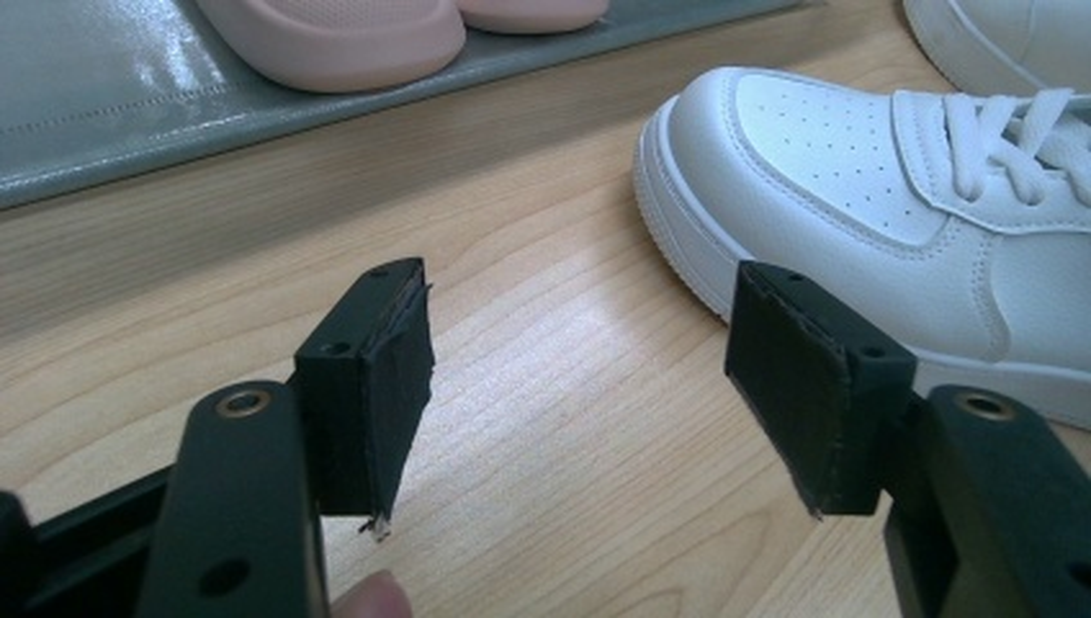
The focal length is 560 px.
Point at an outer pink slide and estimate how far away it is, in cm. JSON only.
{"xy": [328, 45], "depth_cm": 18.8}
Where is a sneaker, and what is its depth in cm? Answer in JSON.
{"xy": [912, 194], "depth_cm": 17.3}
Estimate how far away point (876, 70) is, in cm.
34.2
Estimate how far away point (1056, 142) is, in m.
0.175
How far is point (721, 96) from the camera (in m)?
0.184
